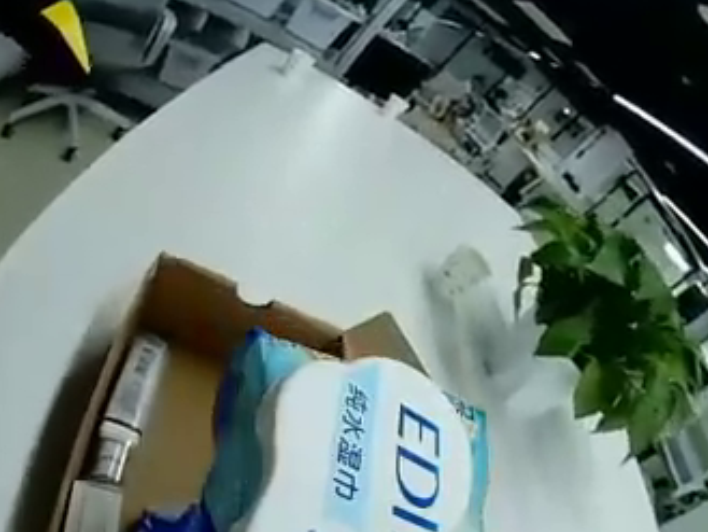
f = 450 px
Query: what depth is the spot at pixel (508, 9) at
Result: 5.63 metres.
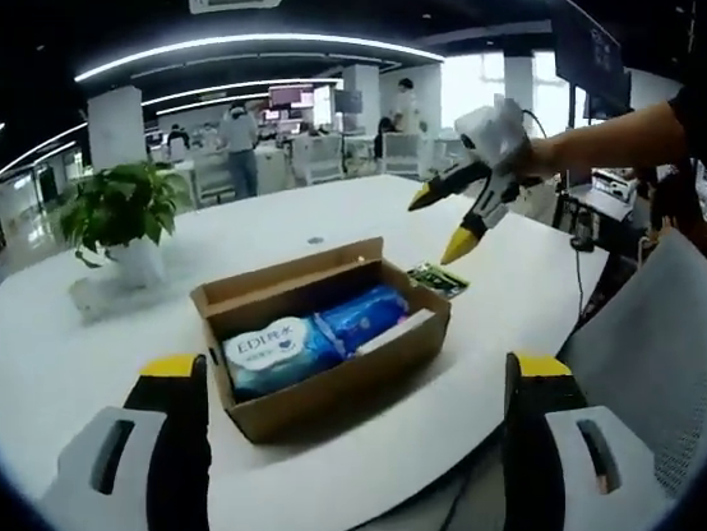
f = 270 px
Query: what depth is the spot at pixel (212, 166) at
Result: 2.81 metres.
